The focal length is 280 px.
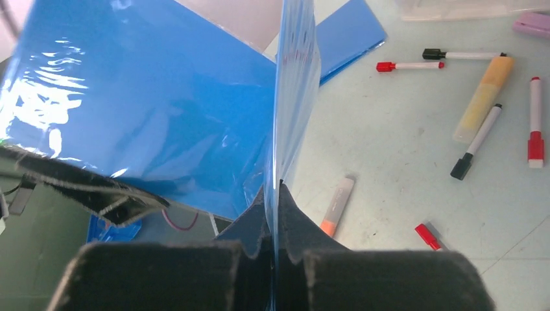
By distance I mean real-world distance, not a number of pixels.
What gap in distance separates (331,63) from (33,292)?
174.8cm

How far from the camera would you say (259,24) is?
0.793 meters

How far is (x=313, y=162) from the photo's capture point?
1.679ft

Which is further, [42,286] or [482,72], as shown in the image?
[42,286]

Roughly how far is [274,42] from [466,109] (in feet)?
1.686

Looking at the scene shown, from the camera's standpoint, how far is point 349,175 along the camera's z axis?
0.454 m

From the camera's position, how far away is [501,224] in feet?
1.002

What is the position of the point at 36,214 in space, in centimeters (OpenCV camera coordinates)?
(-125.0, 30.7, 143.6)

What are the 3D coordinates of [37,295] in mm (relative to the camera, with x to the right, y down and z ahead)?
(-1180, 689, 1363)

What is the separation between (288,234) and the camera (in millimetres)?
80

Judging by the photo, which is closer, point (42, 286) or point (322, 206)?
point (322, 206)

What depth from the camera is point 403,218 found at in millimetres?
376

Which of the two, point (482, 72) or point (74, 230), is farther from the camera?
point (74, 230)

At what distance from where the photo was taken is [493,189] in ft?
1.053

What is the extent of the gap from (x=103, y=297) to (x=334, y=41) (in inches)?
24.32

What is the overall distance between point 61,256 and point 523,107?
6.297 ft

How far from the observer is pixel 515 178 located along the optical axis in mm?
311
